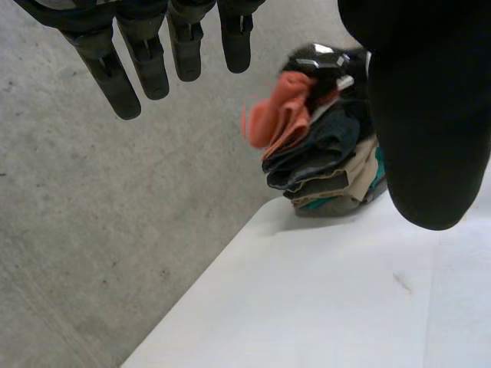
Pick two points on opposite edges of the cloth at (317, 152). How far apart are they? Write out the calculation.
Physical size ≈ 19.9 cm
Edge pixels: (279, 188), (354, 118)
Size in pixels = √((354 - 279)² + (188 - 118)²) = 103 px
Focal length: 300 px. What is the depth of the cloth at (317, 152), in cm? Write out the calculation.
Depth = focal length × physical size / size in pixels = 300 × 19.9 / 103 = 58.0 cm
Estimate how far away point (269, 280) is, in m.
0.576
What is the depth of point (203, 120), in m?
0.921
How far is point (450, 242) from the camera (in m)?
0.415
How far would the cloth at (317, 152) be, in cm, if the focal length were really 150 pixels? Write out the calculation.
Depth = focal length × physical size / size in pixels = 150 × 19.9 / 103 = 29.0 cm
